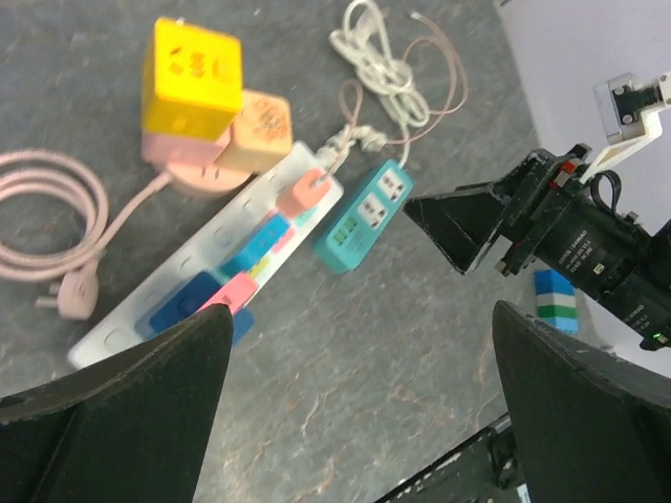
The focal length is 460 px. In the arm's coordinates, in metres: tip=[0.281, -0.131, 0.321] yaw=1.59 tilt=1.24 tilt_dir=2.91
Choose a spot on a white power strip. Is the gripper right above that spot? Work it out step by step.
White power strip: at (209, 246)
Where the gripper would land: (158, 356)
Gap right in the image ~ 0.027 m
Gap up in the image ~ 0.098 m
Image right, in the arm's axes = (cos(yaw), sin(yaw)) = (cos(1.59), sin(1.59)) = (-0.019, 1.000)
Image up, in the arm's axes = (-sin(yaw), cos(yaw)) = (-1.000, -0.019)
Move = gap right * image right + gap up * image up = 0.027 * (-0.019, 1.000) + 0.098 * (-1.000, -0.019) = (-0.099, 0.025) m
Goal = tip + move = (0.281, -0.131) + (-0.099, 0.025) = (0.182, -0.106) m
Length of the move = sqrt((-0.099)**2 + 0.025**2) = 0.102 m
Lined up (within 0.02 m)? 0.102 >= 0.02, so no
